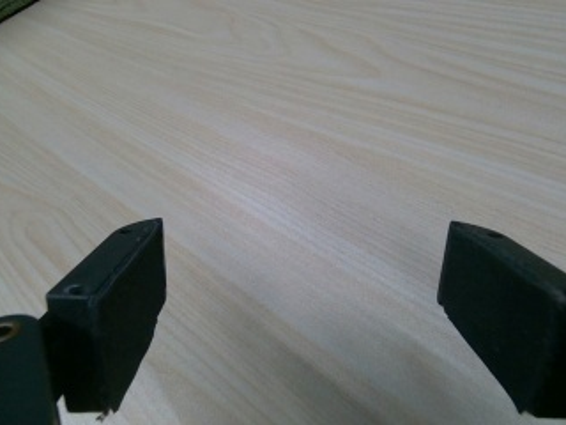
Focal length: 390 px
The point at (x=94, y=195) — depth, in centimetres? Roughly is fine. It's 18cm away.
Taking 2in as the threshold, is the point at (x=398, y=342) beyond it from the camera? yes
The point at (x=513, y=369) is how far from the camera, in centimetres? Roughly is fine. I'd say 7cm.
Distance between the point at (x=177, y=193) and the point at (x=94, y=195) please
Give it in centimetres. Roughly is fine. About 4cm.
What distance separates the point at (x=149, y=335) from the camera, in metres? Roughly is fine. Its depth is about 0.08m.
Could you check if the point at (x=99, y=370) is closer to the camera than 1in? no
